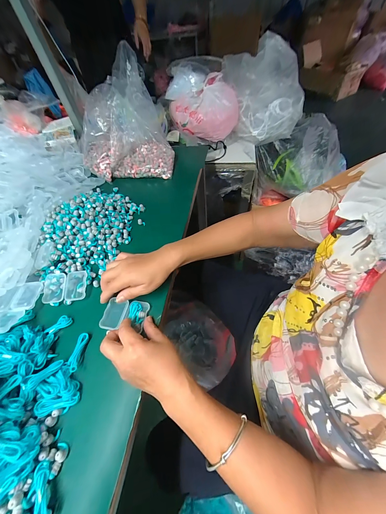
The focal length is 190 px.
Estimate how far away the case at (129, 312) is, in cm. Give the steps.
Edges: (102, 315), (147, 315)
True size ≈ 7.9 cm
Size in pixels = 147 - 102 = 45 px
Depth = focal length × true size / size in pixels = 190 × 7.9 / 45 = 33.4 cm
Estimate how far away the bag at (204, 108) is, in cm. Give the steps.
Edges: (179, 131), (235, 92)
True size ≈ 24.2 cm
Size in pixels = √((235 - 179)² + (131 - 92)²) = 68 px
Depth = focal length × true size / size in pixels = 190 × 24.2 / 68 = 67.6 cm
